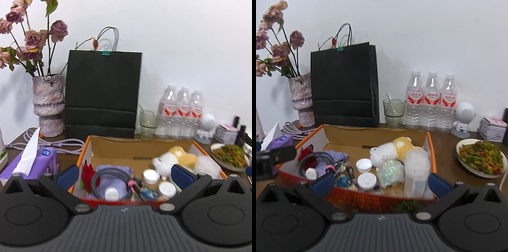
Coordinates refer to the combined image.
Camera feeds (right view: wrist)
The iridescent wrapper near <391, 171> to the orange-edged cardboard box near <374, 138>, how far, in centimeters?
16.4 cm
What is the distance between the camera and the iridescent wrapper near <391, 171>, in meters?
0.277 m
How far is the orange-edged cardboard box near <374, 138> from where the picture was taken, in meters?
0.426 m
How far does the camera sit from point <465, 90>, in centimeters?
49.4 cm
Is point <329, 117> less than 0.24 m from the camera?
nope
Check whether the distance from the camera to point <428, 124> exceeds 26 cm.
yep
